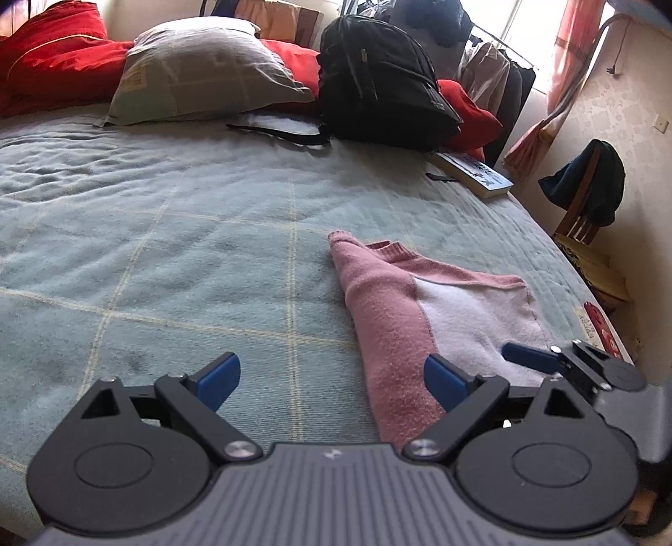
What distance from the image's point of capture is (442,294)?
287mm

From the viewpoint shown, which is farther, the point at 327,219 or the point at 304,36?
the point at 304,36

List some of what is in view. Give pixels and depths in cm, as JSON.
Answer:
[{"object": "pale green blanket", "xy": [189, 251], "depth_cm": 28.7}, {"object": "black backpack", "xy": [377, 84], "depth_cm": 55.4}, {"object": "book", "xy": [475, 171], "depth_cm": 77.6}, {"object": "grey pillow", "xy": [201, 72], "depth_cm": 50.4}]

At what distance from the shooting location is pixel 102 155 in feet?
1.215

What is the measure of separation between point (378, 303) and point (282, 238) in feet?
0.465

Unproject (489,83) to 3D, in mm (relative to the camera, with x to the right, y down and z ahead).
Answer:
(987, -1262, 1483)

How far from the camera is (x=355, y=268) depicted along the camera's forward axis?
0.288 meters

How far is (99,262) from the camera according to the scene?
0.240m

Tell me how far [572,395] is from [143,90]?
74.4cm

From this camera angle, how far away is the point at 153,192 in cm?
34.1

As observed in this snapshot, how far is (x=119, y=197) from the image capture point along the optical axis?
314mm

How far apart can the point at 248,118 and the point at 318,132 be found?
0.520ft

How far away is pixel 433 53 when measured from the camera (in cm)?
147.1

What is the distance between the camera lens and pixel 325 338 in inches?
10.33

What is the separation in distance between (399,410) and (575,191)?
1.371 metres

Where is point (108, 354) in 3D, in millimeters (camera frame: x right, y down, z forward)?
(-169, 52, 188)

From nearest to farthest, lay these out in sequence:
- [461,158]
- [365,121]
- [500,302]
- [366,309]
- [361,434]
[361,434] < [366,309] < [500,302] < [365,121] < [461,158]

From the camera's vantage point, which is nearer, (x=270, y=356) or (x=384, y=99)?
(x=270, y=356)
